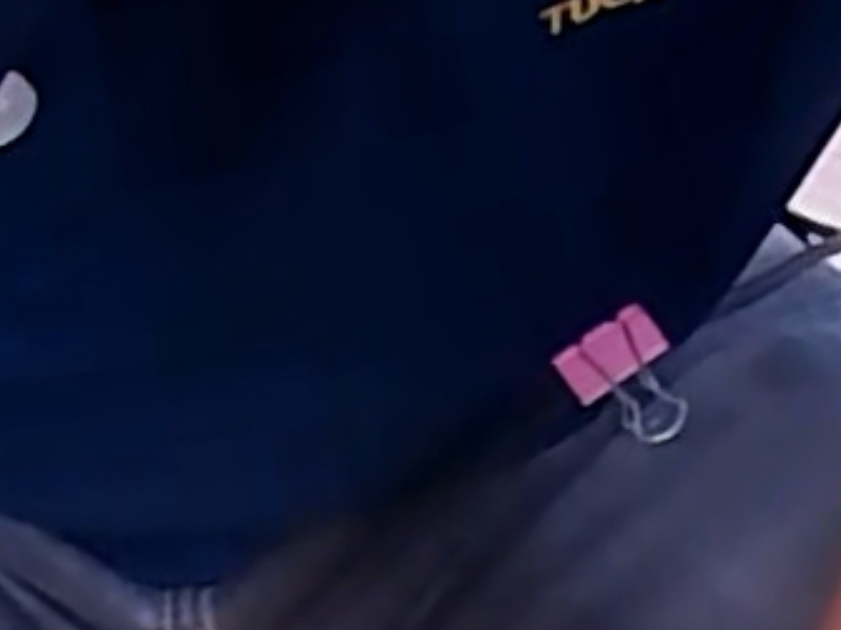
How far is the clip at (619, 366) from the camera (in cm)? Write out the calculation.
Edges: (592, 328), (673, 439)
Physical size ~ 3.3 cm
Apparent size = sqrt((673 - 592)**2 + (439 - 328)**2) = 137 px
Focal length ~ 1610 px
Distance = focal length * physical size / apparent size = 1610 * 3.3 / 137 = 38.8 cm
